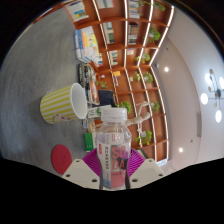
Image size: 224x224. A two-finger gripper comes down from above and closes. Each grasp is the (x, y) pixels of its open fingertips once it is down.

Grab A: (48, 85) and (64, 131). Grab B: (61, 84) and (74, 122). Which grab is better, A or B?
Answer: B

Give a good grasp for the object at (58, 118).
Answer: [[65, 84], [74, 122]]

